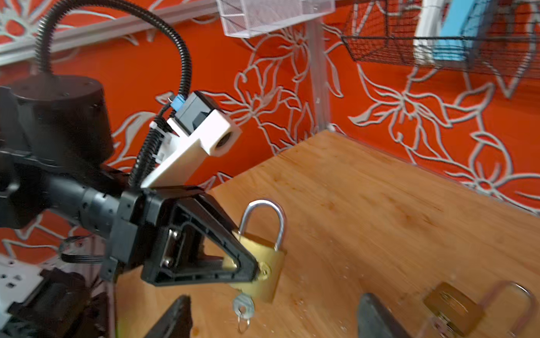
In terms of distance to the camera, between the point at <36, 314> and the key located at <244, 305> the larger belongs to the point at <36, 314>.
